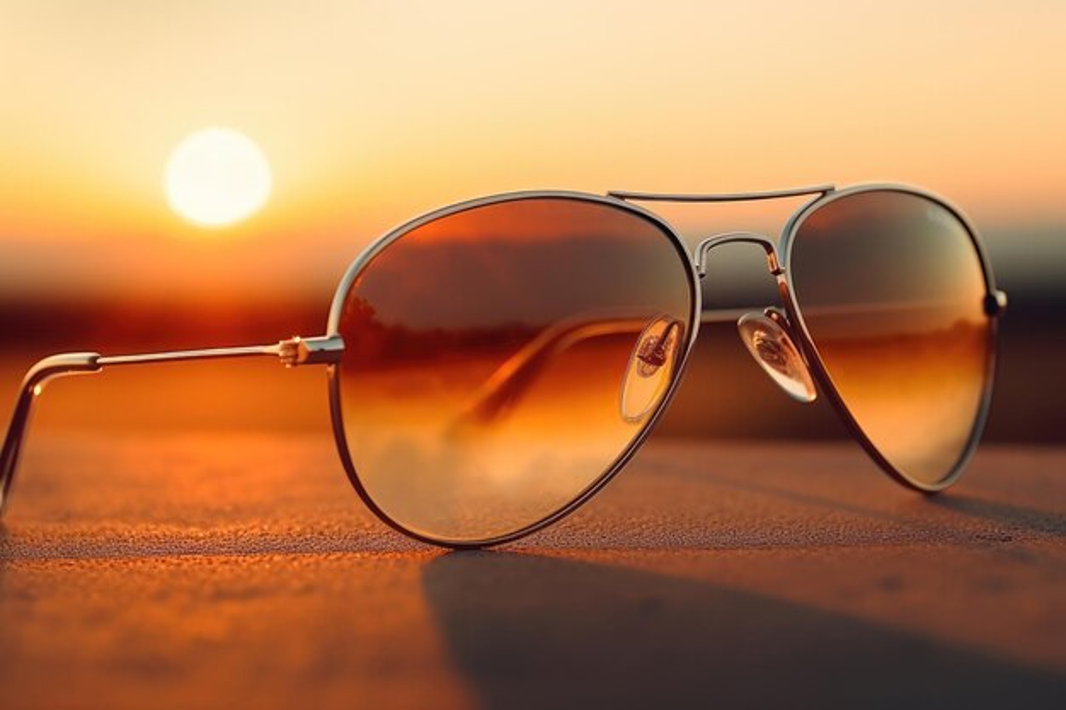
Tell me the actual length of the nose pad at 649,368. Use millimetres. Return JSON.
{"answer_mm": 16}
How wide must the gripper open to fit around the nose pad at 649,368 in millimetres? Return JSON.
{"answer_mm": 7}
Let's figure out how wide the gradient brown lens at 506,360 is. Use millimetres. Return JSON.
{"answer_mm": 55}
